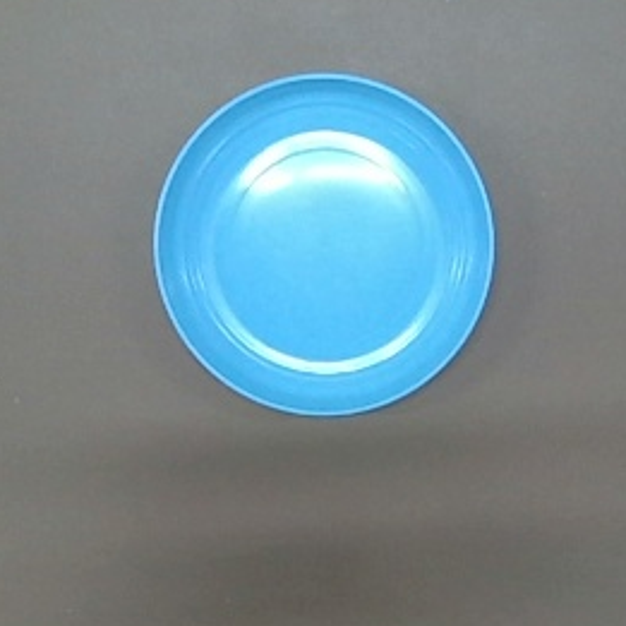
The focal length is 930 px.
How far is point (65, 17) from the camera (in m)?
0.546
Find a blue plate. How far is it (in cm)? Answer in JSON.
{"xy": [322, 221], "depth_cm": 55.6}
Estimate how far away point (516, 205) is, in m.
0.558
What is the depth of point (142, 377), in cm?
57.6
